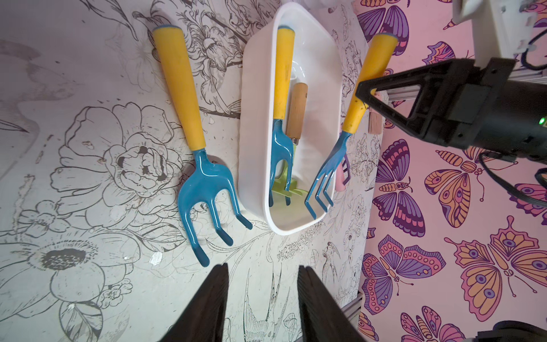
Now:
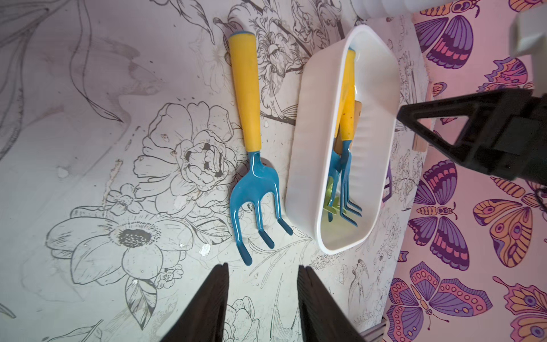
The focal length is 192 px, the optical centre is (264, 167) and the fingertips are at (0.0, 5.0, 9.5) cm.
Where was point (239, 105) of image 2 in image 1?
[174, 102]
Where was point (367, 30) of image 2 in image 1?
[297, 8]
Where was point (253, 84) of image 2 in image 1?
[185, 79]
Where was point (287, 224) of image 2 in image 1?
[246, 219]
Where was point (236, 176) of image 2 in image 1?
[182, 177]
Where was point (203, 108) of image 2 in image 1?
[133, 109]
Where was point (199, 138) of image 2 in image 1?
[132, 141]
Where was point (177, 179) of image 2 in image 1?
[110, 189]
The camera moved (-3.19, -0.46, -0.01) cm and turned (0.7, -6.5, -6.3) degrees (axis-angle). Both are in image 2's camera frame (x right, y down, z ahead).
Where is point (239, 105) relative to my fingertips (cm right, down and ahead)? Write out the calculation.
Same point in image 1: (174, 102)
Lens distortion: small
Without the rotation = (174, 102) rotated by (-0.7, 6.5, 6.3) degrees = (207, 99)
Shift in x = 207 − 239 = -32 px
Pixels from centre = 207 − 264 = -57 px
Depth = (focal length × move right − pixels from centre × move ahead) ÷ shift = (192 × (-3.19) − (-57) × (-0.01)) ÷ (-32) = (-612.48 − 0.57) ÷ (-32) = -613.05 ÷ (-32) = 19.2 cm
Right of the camera ≈ -2.5 cm
Down from the camera ≈ -5.9 cm
Offset = (right, down, depth) − fingertips = (-2.5, -5.9, 19.2) − (0.0, 5.0, 9.5) = (-2.5, -10.9, 9.7) cm
Is that point where the fingertips would close? no
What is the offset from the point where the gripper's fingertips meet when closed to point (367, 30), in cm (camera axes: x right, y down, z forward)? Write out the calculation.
Same point in image 1: (297, 8)
Lens distortion: small
Without the rotation = (297, 8) rotated by (-0.7, 6.5, 6.3) degrees = (337, 13)
Shift in x = 337 − 367 = -30 px
Pixels from centre = 337 − 264 = 73 px
Depth = (focal length × move right − pixels from centre × move ahead) ÷ shift = (192 × (-3.19) − 73 × (-0.01)) ÷ (-30) = (-612.48 − (-0.73)) ÷ (-30) = -611.75 ÷ (-30) = 20.4 cm
Right of the camera ≈ 11.0 cm
Down from the camera ≈ -13.7 cm
Offset = (right, down, depth) − fingertips = (11.0, -13.7, 20.4) − (0.0, 5.0, 9.5) = (11.0, -18.7, 10.9) cm
Is that point where the fingertips would close? no
